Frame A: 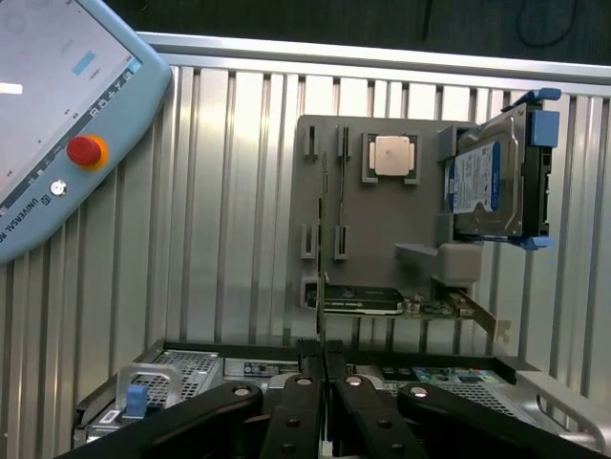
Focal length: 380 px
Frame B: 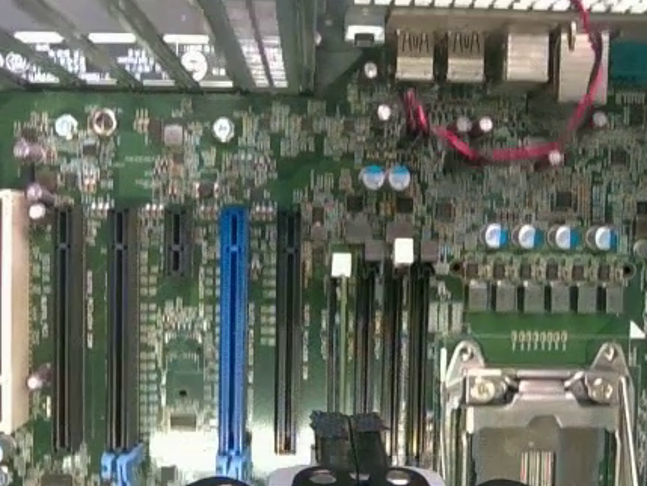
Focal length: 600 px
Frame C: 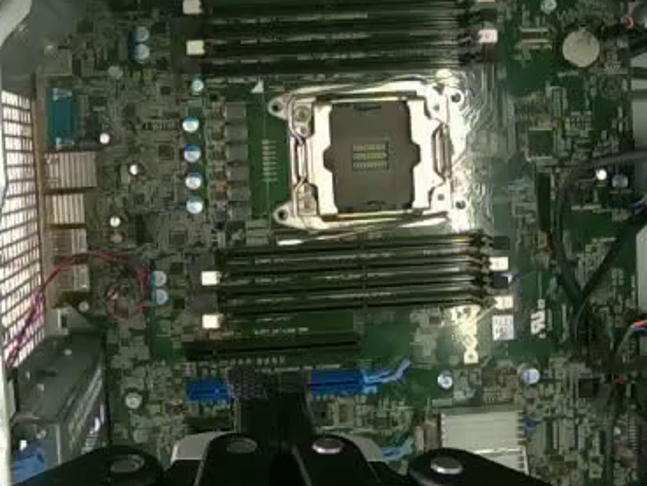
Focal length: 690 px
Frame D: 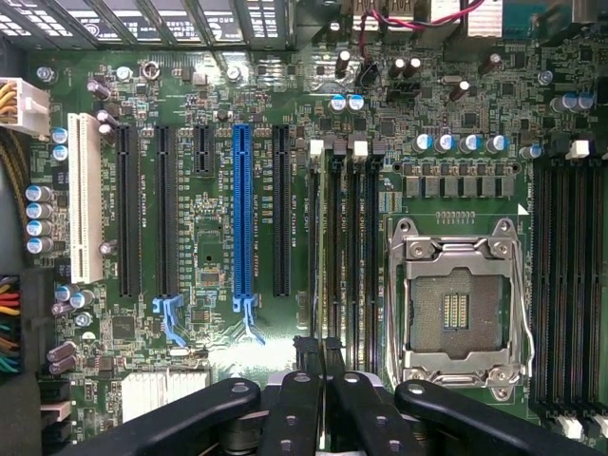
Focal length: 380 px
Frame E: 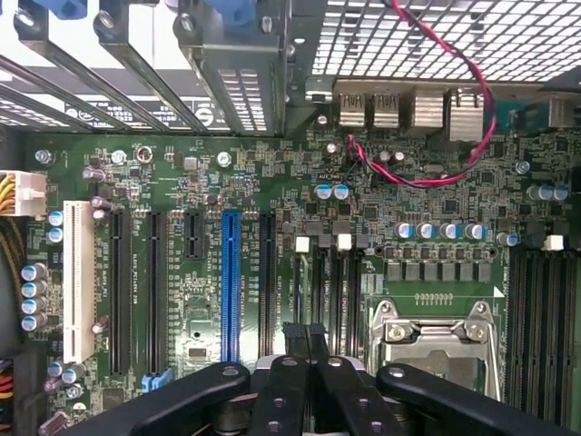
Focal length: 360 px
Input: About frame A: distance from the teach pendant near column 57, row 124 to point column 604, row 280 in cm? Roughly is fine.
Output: Approx. 64 cm
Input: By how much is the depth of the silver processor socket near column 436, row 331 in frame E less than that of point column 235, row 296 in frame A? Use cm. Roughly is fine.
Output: 23 cm
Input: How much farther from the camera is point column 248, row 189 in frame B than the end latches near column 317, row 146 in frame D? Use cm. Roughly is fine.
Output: 4 cm
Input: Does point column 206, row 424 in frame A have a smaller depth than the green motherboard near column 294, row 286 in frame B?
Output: Yep
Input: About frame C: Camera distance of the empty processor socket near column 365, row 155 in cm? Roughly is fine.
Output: Approx. 36 cm
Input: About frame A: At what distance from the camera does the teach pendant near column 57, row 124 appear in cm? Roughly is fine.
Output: Approx. 39 cm
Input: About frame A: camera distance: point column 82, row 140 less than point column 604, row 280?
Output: Yep
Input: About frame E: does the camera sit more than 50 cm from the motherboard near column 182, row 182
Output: Nope
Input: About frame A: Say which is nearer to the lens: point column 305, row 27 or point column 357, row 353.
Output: Point column 357, row 353
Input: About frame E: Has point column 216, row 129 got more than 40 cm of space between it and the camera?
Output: Nope
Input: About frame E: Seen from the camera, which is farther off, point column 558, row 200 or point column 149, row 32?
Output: Point column 558, row 200
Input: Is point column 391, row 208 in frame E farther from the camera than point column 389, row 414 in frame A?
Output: Yep
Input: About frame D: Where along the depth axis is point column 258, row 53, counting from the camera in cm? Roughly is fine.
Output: Approx. 20 cm
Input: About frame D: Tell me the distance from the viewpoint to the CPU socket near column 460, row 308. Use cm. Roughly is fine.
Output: Approx. 21 cm
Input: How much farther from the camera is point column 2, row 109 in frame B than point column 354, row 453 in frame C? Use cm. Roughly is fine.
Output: 11 cm
